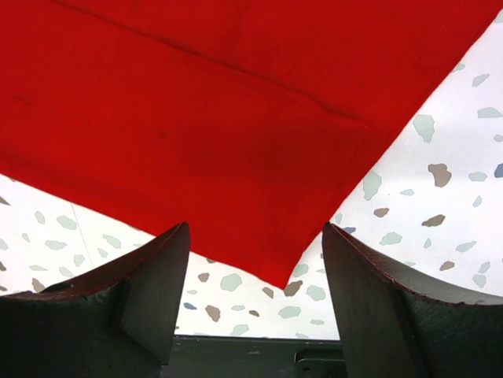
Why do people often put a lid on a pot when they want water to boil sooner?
A lid traps heat and steam, so the water heats up faster.
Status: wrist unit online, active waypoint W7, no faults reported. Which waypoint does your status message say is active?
The active waypoint is W7.
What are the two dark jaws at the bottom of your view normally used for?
They are normally used for gripping and holding objects.
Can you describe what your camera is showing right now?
A piece of red fabric lies on a white surface speckled with grey-green and brown chips, with two dark gripper fingers reaching in from the bottom.
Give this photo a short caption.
Red fabric on a speckled surface
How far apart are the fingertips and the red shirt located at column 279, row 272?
9.9 cm
